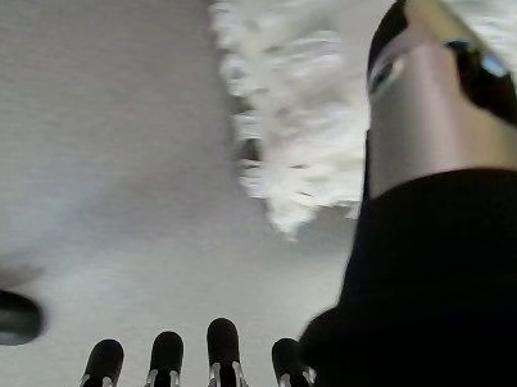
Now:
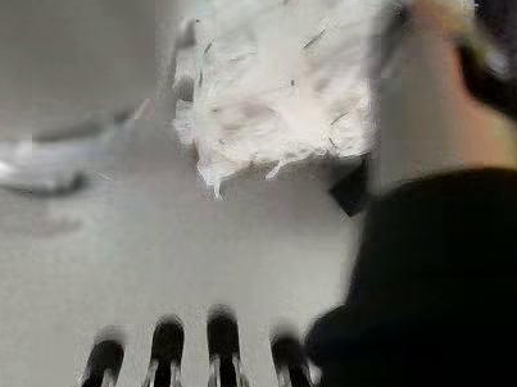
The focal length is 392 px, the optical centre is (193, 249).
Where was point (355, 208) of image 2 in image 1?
hidden
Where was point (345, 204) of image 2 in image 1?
hidden
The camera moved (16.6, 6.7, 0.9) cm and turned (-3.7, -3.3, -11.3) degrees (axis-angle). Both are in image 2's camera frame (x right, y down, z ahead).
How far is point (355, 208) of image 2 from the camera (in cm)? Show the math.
Match in image 1: hidden, so can't triangulate
Depth by eye ≈ 65.9 cm
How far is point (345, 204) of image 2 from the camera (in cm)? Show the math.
Match in image 1: hidden, so can't triangulate
Depth by eye ≈ 65.5 cm
